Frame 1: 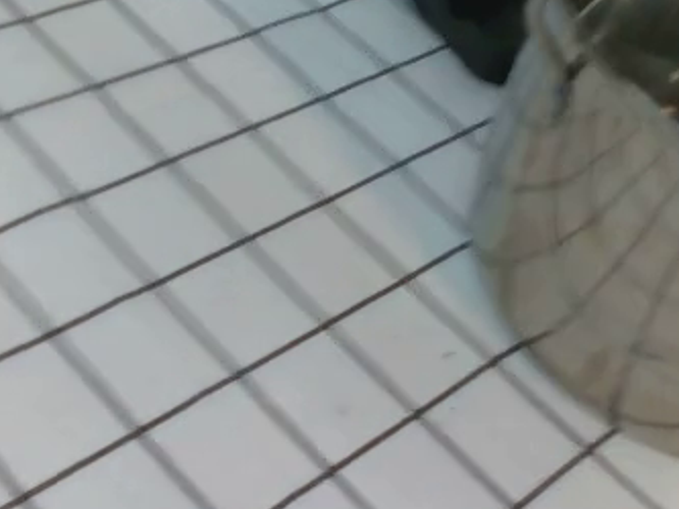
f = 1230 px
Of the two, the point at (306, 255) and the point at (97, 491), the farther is the point at (306, 255).
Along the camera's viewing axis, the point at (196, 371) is 41.8 cm out.
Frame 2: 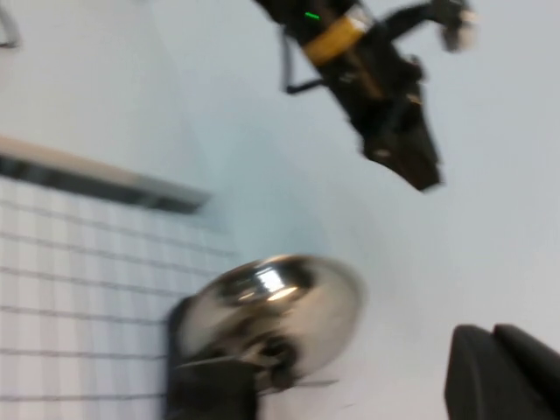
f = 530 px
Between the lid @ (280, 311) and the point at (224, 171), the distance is 47.3 cm.
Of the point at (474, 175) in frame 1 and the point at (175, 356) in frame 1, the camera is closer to the point at (175, 356) in frame 1.
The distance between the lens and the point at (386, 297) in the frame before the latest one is 45.7 cm.
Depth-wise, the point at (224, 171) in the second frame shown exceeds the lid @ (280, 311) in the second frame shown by 42.8 cm.
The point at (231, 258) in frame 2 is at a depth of 85.2 cm.
